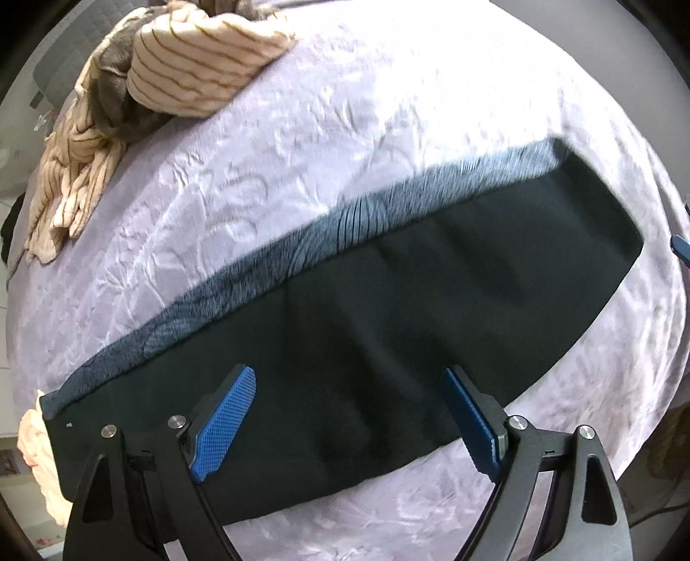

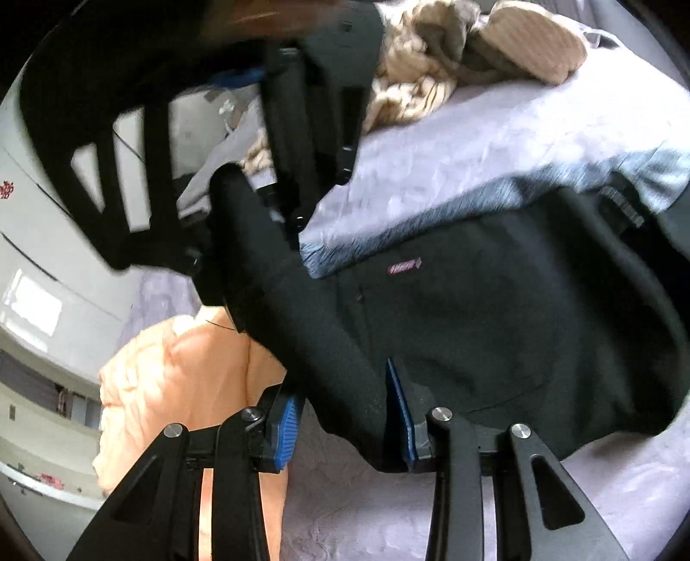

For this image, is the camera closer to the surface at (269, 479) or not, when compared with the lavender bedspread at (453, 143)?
yes
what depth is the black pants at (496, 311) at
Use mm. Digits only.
134
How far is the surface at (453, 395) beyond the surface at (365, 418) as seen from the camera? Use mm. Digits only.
40
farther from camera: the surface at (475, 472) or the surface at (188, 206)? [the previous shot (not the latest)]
surface at (188, 206)
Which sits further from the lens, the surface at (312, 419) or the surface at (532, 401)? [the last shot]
surface at (312, 419)
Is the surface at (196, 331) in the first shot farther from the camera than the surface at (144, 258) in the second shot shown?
yes
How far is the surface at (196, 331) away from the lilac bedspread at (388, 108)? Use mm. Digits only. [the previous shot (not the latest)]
241
